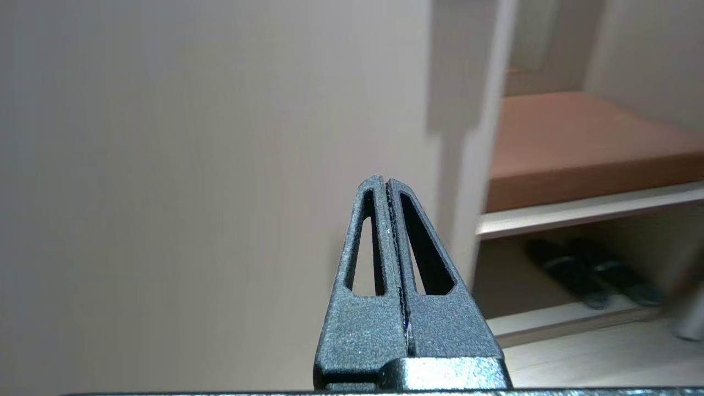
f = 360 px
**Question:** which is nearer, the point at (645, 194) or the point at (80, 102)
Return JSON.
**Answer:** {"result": "point at (80, 102)"}

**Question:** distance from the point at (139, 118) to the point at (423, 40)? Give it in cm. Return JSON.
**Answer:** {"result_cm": 31.8}

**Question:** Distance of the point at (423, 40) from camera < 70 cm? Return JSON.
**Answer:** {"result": true}

